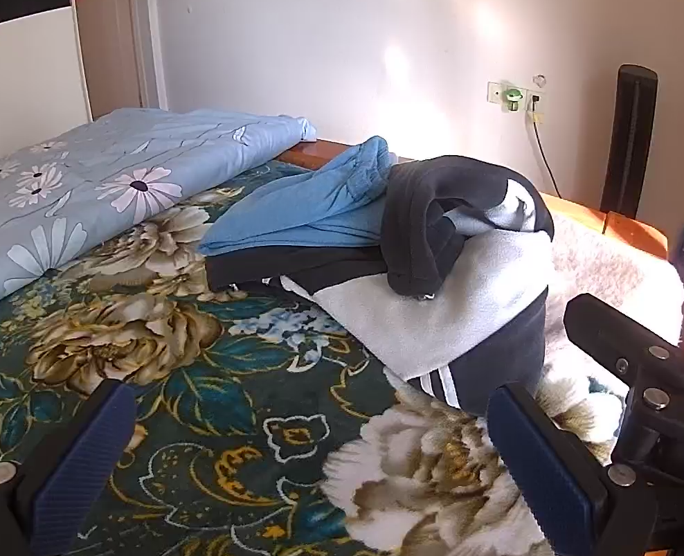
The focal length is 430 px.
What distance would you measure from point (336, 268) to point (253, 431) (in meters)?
0.181

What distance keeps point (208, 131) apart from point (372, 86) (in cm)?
134.3

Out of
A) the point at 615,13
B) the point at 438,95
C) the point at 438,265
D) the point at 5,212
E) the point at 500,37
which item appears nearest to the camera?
the point at 438,265

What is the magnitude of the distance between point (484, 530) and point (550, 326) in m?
0.204

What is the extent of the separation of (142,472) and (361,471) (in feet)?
0.566

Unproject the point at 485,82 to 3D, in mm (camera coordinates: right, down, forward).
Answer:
(611, -797, 1562)

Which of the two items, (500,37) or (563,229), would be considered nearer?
(563,229)

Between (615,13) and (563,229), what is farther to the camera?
(615,13)

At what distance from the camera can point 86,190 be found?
63.5 centimetres

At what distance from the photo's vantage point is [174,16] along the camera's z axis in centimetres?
255.3

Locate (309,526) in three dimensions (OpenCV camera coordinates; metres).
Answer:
(-0.020, 0.174, 0.260)

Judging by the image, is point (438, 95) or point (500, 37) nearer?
point (500, 37)

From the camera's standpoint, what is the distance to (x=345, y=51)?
75.27 inches

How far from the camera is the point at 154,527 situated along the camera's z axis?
0.248 metres

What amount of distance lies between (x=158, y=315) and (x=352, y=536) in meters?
0.330

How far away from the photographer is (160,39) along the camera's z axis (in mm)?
2765

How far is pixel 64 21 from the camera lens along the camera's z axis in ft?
4.166

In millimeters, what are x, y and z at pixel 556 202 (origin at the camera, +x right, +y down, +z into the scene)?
(371, -124, 658)

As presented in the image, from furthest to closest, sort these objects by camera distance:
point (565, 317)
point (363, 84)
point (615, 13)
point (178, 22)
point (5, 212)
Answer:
point (178, 22) > point (363, 84) > point (615, 13) > point (5, 212) > point (565, 317)

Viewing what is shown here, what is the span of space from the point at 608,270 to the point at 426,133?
1596 mm

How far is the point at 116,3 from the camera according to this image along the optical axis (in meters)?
2.583

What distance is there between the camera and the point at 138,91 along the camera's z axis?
309.2cm

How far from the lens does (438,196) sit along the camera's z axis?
0.371 metres
